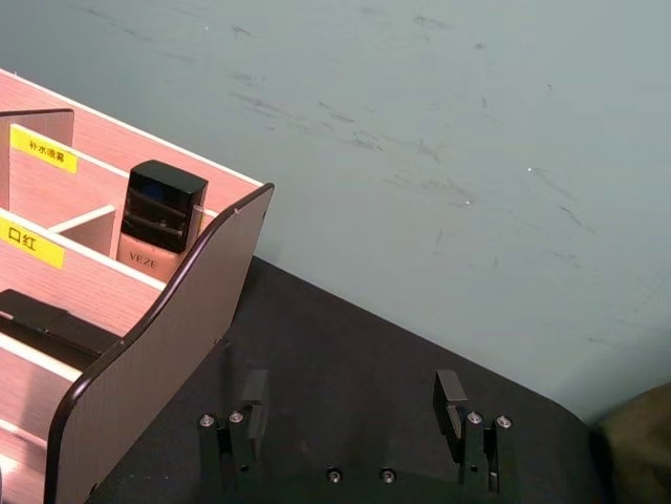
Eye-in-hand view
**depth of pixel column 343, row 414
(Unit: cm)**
Approx. 31.9 cm

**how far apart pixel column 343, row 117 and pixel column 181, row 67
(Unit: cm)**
Approx. 18.6 cm

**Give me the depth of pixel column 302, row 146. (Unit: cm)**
Approx. 43.5 cm

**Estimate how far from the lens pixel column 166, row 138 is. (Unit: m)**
Approx. 0.475 m

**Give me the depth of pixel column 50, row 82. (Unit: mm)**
Approx. 491 mm

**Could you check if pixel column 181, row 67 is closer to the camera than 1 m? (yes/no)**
Yes

